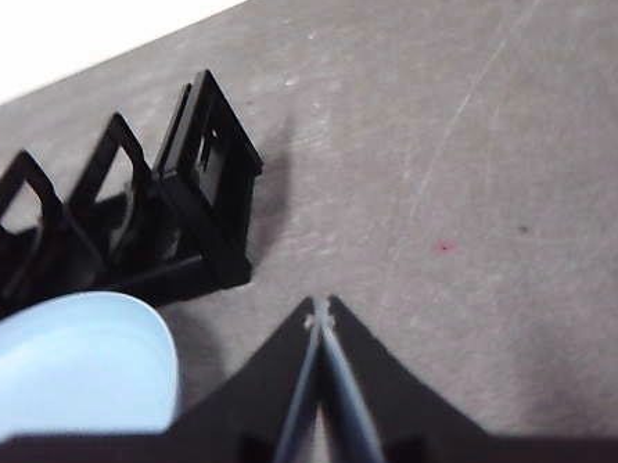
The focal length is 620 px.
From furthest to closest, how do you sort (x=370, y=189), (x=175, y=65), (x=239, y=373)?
(x=175, y=65) > (x=370, y=189) > (x=239, y=373)

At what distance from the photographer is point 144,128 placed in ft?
1.888

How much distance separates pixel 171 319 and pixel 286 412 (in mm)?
276

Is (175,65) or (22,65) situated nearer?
(175,65)

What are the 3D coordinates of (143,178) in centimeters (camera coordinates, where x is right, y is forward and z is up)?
(-11.3, 42.7, 3.7)

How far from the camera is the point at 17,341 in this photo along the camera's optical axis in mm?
357

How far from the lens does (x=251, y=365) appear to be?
9.8 cm

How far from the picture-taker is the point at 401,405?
0.087 m

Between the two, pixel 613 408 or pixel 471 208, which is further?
pixel 471 208

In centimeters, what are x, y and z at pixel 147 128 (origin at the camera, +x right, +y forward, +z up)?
(-14.8, 57.2, 9.5)

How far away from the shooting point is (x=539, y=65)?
1.246ft

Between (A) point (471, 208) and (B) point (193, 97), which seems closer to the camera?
(A) point (471, 208)

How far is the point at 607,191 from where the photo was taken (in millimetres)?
281

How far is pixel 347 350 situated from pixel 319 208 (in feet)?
0.868

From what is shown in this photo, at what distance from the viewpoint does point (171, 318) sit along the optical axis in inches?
13.82

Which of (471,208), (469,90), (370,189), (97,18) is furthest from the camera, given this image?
(97,18)

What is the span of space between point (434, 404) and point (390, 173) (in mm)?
282

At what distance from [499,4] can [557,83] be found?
0.136 meters

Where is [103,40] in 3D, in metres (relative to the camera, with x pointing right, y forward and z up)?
(-0.262, 0.790, 0.243)

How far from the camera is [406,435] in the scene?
78 mm

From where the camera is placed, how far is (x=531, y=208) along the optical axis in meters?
0.293

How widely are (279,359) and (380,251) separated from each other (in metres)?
0.221

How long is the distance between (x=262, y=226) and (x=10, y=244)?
0.528ft
